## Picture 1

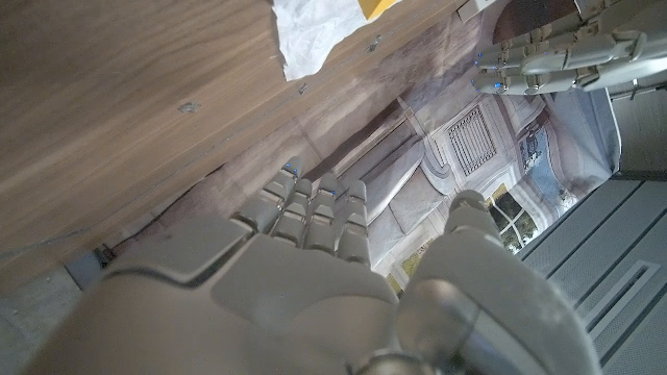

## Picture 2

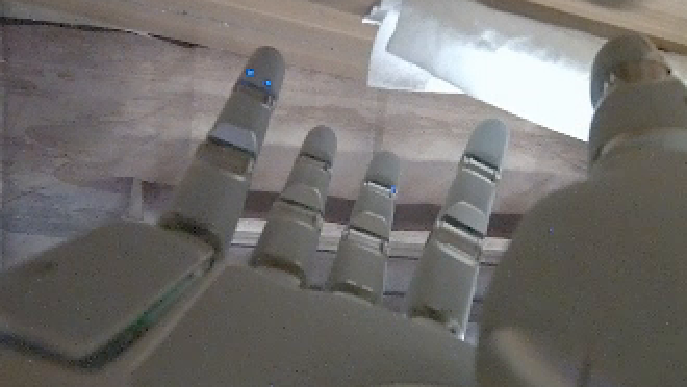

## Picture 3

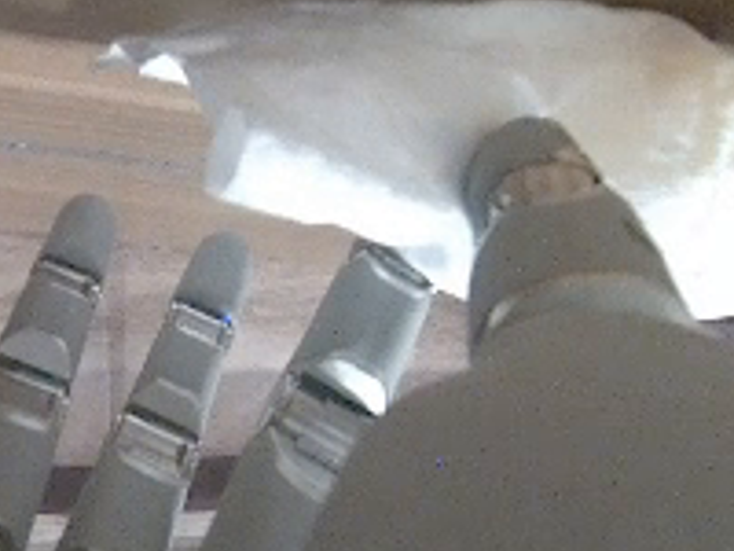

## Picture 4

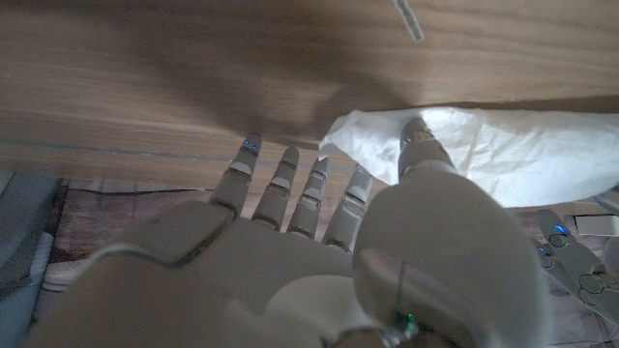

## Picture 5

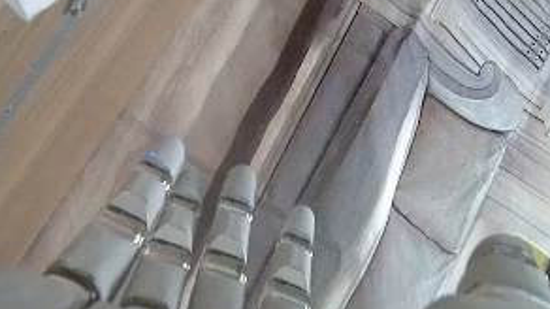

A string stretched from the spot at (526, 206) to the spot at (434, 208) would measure 15 cm.
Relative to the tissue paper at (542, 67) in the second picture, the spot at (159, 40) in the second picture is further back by 46 cm.
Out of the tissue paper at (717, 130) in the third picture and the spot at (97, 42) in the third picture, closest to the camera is the tissue paper at (717, 130) in the third picture.
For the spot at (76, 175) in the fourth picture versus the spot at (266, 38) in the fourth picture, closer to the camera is the spot at (266, 38) in the fourth picture.
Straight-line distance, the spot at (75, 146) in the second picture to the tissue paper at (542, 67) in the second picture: 62 cm.
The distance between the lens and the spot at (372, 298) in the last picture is 56 cm.
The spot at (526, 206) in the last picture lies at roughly 67 cm from the camera.
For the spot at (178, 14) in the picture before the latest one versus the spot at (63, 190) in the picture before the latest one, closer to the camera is the spot at (178, 14) in the picture before the latest one.
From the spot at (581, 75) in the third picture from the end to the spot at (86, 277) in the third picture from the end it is 9 cm.
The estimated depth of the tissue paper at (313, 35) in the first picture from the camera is 24 cm.
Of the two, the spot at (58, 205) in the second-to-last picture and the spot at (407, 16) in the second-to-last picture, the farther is the spot at (58, 205) in the second-to-last picture.
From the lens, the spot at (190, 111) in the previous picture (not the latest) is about 15 cm away.
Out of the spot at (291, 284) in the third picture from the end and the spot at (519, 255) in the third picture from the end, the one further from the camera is the spot at (291, 284) in the third picture from the end.
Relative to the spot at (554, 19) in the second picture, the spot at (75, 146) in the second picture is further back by 46 cm.
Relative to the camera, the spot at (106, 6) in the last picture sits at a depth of 34 cm.
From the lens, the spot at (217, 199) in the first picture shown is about 66 cm away.
